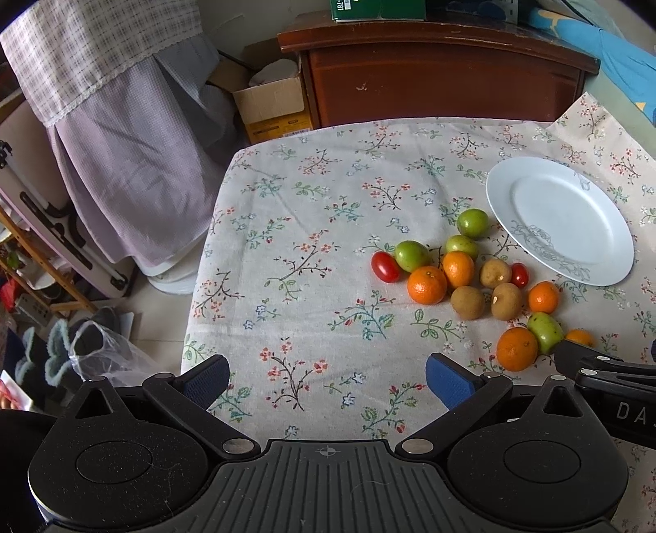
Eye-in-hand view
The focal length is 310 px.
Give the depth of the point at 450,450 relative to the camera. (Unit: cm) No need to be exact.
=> Looks like 6 cm.
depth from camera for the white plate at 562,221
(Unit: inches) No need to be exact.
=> The camera is 11 in from the white plate at 562,221.
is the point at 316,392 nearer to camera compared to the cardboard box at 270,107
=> Yes.
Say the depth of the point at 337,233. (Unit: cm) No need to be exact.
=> Roughly 30 cm from the viewpoint.
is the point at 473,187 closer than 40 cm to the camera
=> Yes.
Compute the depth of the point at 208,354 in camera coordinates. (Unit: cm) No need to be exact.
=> Around 24 cm.
